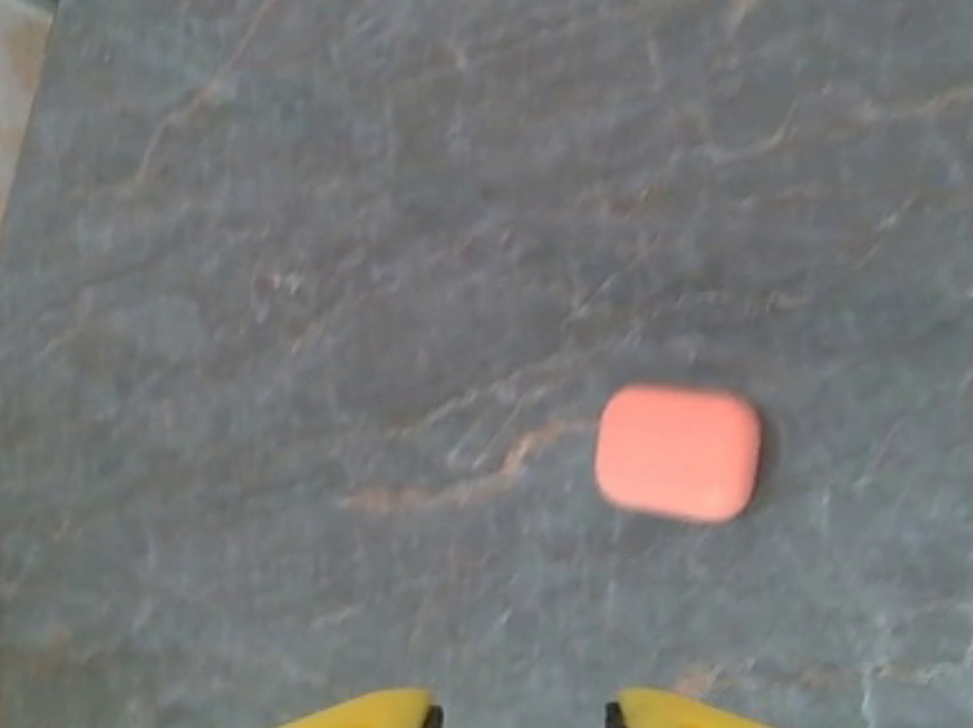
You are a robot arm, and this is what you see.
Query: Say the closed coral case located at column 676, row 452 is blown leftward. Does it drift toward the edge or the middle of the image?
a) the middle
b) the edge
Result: a
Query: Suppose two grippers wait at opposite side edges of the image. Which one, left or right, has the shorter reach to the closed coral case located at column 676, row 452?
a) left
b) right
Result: b
